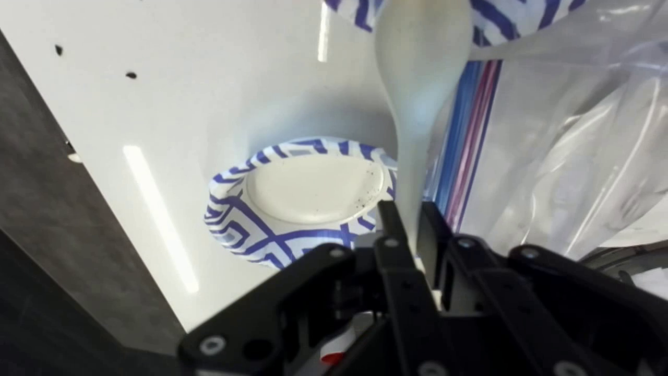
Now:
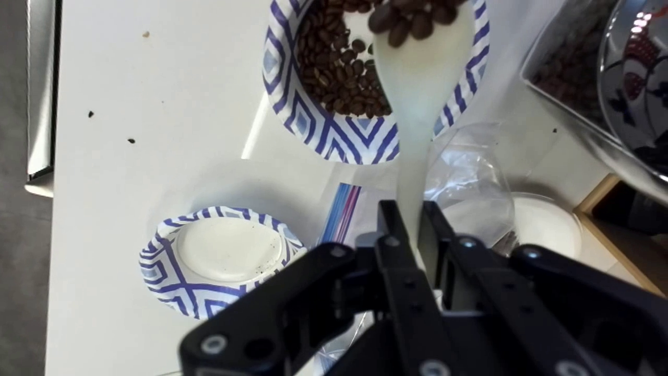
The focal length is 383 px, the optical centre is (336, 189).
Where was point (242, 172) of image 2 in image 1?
[300, 81]
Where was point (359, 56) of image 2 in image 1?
out of view
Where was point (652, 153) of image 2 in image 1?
out of view
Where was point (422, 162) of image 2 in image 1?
moved
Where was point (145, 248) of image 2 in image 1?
[206, 214]
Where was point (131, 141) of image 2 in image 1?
[132, 75]
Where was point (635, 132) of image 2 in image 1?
out of view
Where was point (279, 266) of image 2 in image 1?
[386, 196]
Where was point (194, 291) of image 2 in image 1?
[287, 242]
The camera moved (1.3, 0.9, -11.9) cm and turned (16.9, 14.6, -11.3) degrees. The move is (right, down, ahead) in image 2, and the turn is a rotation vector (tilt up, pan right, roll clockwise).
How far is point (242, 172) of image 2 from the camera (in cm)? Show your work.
Same point in image 1: (300, 81)
Lens distortion: small
With the camera's turn undone = (300, 81) rotated by (-16.9, -14.6, 11.3) degrees = (212, 179)
Parallax in x = 212 - 242 = -30 px
Pixels from centre = 212 - 336 = -124 px
Depth = (focal length × move right - pixels from centre × move ahead) / parallax = (383 × 1.3 - (-124) × (-11.9)) / (-30) = (497.9 - 1475.6) / (-30) = -977.7 / (-30) = 32.6 cm
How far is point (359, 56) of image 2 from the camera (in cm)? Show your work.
Same point in image 1: out of view, so can't triangulate
Estimated depth ≈ 28.0 cm
